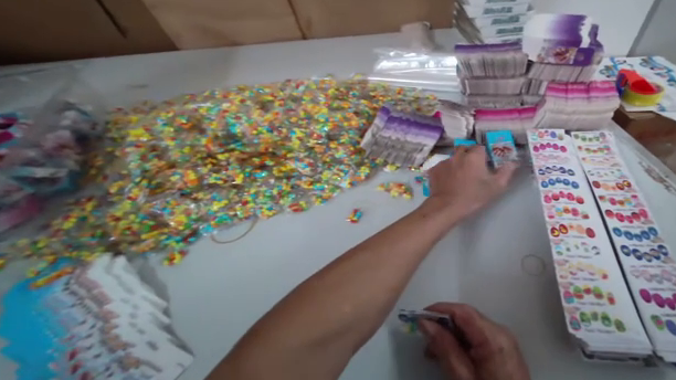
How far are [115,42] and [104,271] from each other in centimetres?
102.3

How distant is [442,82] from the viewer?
734mm

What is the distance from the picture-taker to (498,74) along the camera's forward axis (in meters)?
0.530

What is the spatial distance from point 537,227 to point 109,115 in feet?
2.945

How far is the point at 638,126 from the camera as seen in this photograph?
0.738 metres

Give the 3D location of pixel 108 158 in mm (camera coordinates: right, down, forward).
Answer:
(-371, -81, 722)

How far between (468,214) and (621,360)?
229mm

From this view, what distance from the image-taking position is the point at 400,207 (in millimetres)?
519

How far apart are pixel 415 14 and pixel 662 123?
2.753ft

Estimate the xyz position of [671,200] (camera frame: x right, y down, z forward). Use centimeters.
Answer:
(48.5, 3.0, 41.8)

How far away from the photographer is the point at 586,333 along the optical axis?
11.84 inches

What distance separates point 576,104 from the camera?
0.450 metres

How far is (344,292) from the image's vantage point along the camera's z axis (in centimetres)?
29.9

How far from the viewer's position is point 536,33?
448 mm

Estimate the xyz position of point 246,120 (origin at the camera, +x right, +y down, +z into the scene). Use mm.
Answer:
(-130, -141, 568)

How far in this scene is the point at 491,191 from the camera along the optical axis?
41.2cm
